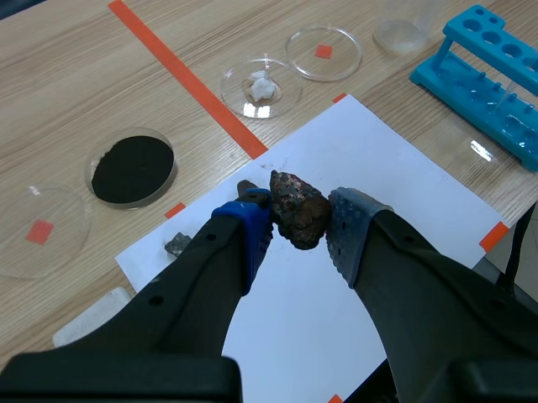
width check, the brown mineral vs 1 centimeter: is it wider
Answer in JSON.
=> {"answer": true}
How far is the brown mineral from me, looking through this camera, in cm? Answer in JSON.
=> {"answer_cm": 12.9}
